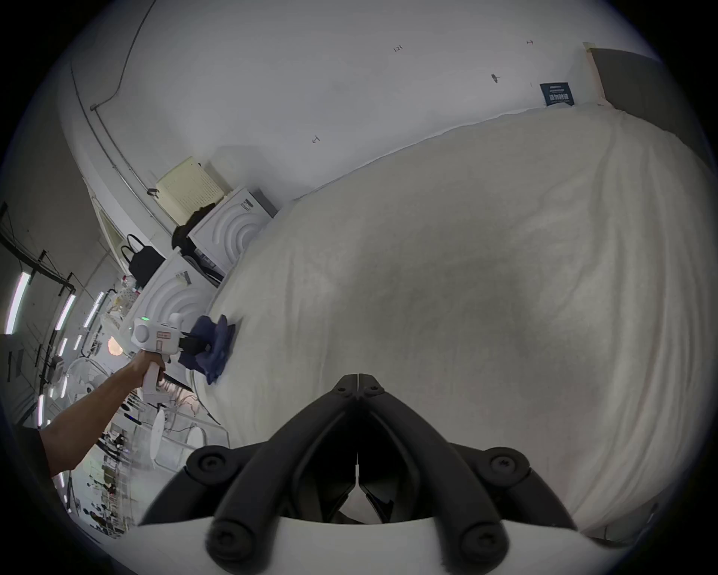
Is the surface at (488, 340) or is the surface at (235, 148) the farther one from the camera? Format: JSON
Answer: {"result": "surface at (235, 148)"}
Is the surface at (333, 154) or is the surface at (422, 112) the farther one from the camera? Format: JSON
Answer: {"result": "surface at (333, 154)"}
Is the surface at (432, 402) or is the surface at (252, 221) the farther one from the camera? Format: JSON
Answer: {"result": "surface at (252, 221)"}
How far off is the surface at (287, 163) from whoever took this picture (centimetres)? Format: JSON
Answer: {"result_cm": 116.8}
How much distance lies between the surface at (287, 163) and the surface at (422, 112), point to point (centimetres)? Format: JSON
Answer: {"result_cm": 86.9}
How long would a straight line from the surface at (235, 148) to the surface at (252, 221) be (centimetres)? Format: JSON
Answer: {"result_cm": 58.1}
